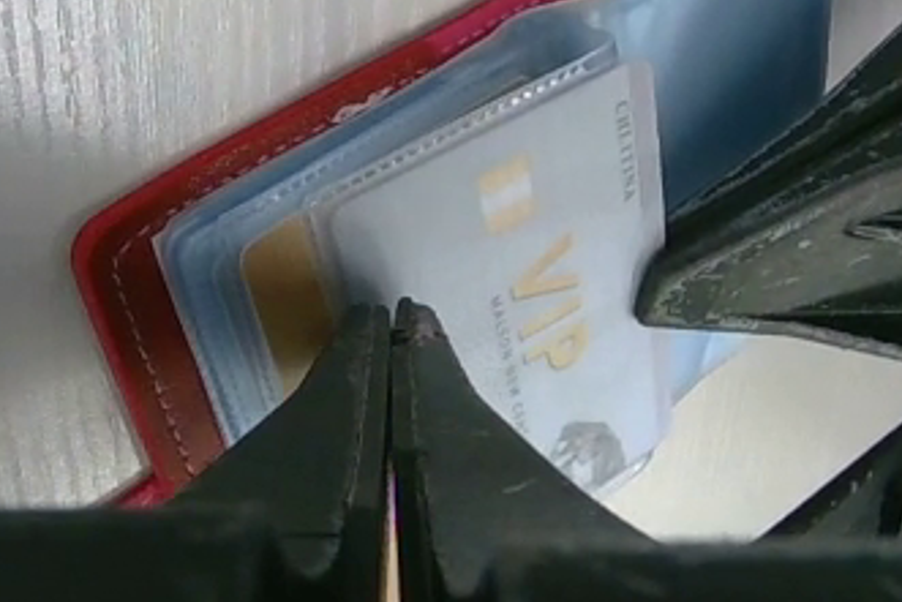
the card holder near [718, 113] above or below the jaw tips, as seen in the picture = above
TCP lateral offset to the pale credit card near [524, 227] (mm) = right 20
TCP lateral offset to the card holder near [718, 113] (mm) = right 58
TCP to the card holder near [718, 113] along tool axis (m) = 0.053
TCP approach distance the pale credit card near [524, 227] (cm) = 1.9
